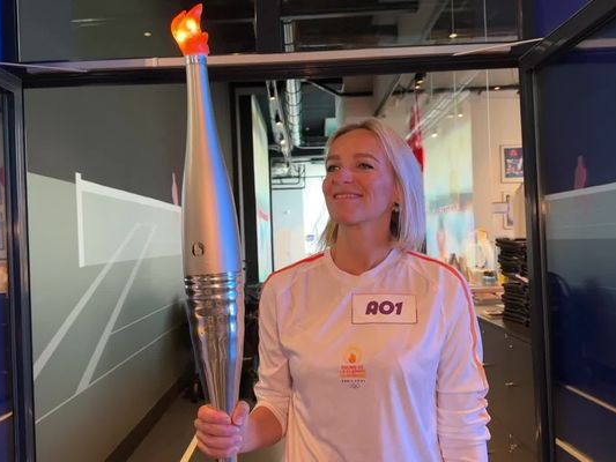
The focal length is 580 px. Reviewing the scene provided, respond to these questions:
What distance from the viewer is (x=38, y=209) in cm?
271

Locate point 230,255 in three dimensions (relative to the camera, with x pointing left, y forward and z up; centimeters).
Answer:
(10, 72, -3)

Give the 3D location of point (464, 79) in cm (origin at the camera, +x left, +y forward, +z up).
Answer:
(-174, 646, 169)

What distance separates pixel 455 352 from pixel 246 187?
26.4 ft

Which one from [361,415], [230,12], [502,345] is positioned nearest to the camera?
[361,415]

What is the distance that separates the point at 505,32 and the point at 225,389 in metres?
1.82

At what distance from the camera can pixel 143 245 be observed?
15.1 feet

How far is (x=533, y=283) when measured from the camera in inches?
84.4

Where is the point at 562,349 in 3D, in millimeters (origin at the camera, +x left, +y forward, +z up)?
(-884, 2023, -412)

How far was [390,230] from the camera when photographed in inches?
51.0

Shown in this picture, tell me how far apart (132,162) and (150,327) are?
55.9 inches

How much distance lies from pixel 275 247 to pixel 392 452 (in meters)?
16.9

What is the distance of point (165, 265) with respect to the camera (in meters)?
5.37

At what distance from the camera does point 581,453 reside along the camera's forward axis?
193cm

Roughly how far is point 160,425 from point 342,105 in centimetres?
761

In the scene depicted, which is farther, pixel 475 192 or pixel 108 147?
pixel 475 192

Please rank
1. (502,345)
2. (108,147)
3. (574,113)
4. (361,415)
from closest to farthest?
1. (361,415)
2. (574,113)
3. (502,345)
4. (108,147)

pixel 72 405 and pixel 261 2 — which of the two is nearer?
pixel 261 2

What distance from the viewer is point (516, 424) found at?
8.50 ft

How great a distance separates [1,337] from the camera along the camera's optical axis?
2105mm

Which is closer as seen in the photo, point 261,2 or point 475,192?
point 261,2

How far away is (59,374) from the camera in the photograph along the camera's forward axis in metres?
3.00

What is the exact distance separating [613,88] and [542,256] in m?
0.69
